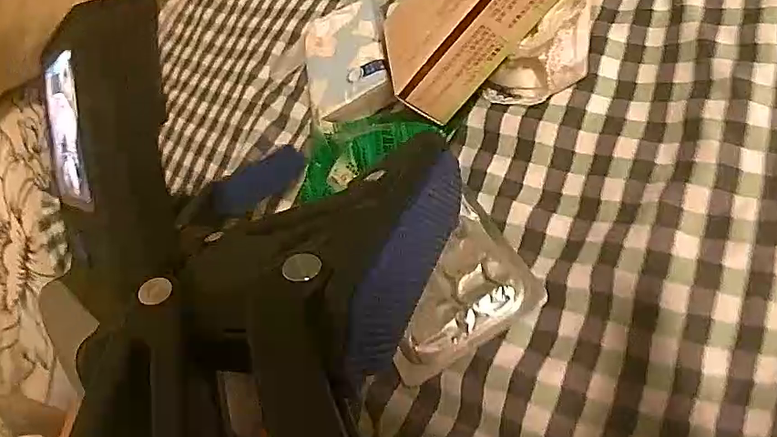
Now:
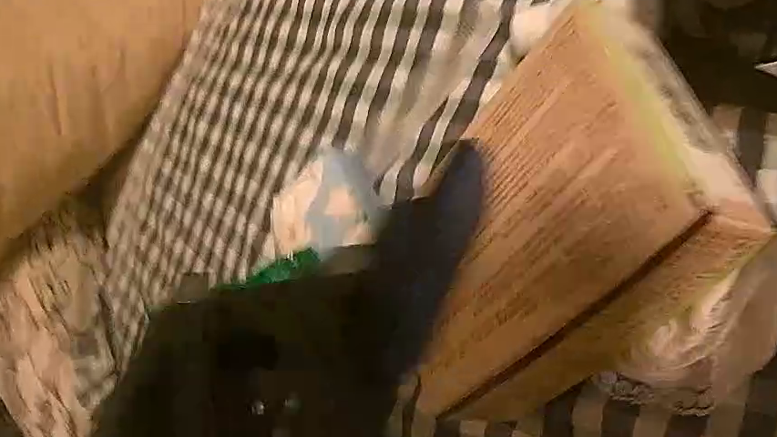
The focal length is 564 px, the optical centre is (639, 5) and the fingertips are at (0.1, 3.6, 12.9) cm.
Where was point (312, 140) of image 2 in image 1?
[311, 7]
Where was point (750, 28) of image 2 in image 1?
out of view
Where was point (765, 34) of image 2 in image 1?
out of view
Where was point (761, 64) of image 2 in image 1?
out of view
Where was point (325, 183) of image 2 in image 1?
[358, 15]
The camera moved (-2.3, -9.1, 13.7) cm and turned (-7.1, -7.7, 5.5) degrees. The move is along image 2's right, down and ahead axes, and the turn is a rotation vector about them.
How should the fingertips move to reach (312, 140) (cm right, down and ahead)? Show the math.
In image 1: (311, 7)
Lens distortion: too large to triangulate
Depth by eye ≈ 23.6 cm
Right of the camera ≈ -15.9 cm
Down from the camera ≈ 6.6 cm
Offset = (right, down, depth) - fingertips = (-15.9, 6.6, 23.6) - (0.1, 3.6, 12.9) = (-16.0, 3.0, 10.7) cm
Between the fingers? no
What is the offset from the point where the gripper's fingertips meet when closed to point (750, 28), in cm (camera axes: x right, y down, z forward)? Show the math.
In image 1: out of view, so can't triangulate
Depth by eye ≈ 14.8 cm
Right of the camera = (x - centre x) * depth / focal length = (750 - 639) * 14.8 / 564 = 2.9 cm
Down from the camera = (y - centre y) * depth / focal length = (28 - 5) * 14.8 / 564 = 0.6 cm
Offset = (right, down, depth) - fingertips = (2.9, 0.6, 14.8) - (0.1, 3.6, 12.9) = (2.8, -3.0, 1.9) cm
Between the fingers? no
